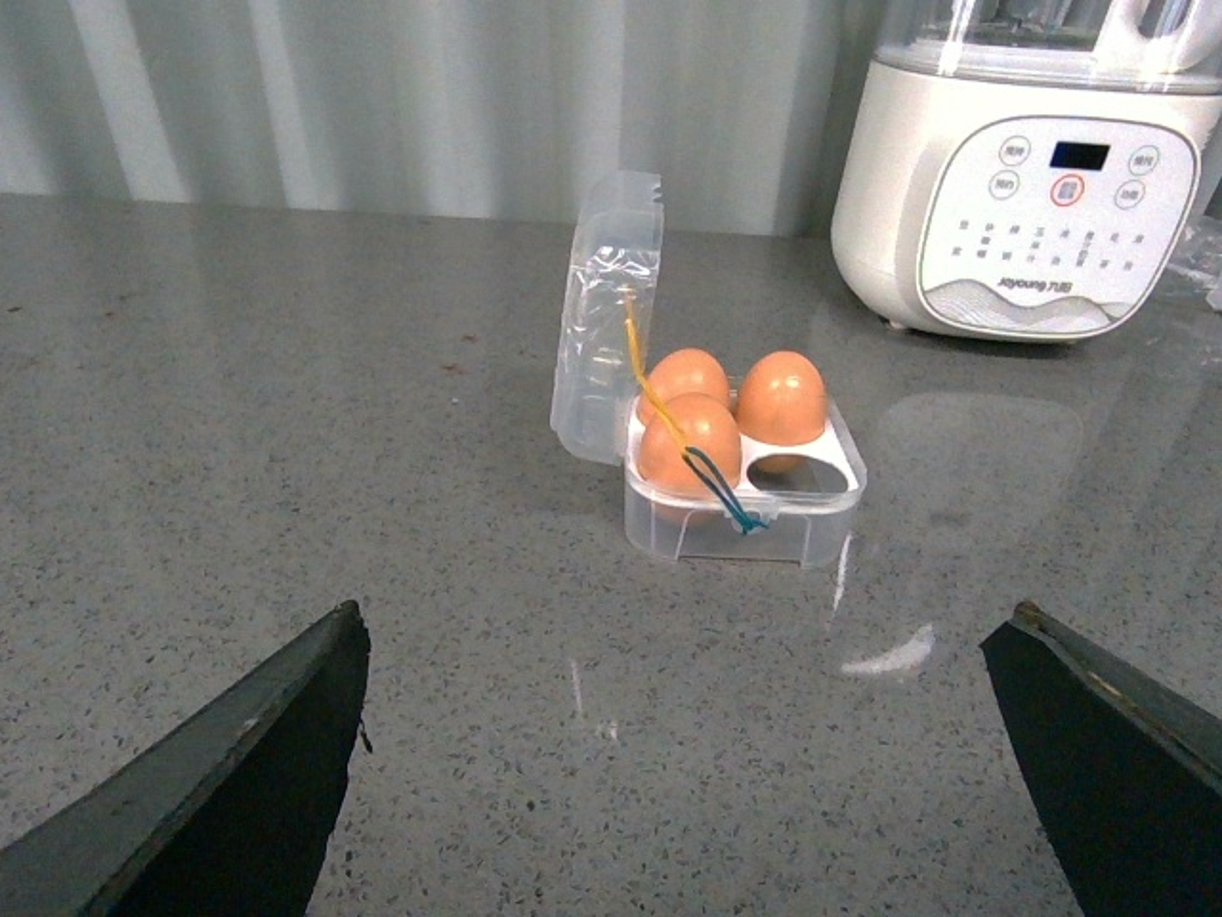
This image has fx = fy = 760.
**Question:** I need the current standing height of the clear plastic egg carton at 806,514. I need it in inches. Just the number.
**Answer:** 1.5

